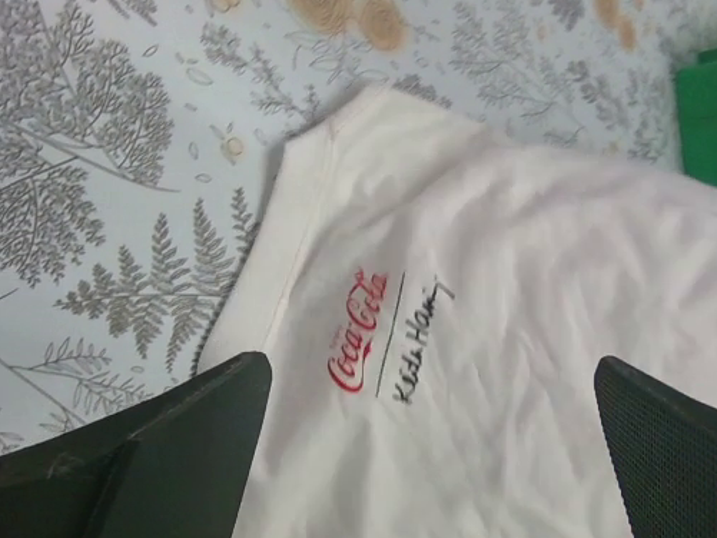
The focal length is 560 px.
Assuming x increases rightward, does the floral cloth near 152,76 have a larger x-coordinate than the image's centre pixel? No.
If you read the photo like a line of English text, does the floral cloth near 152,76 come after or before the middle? Before.
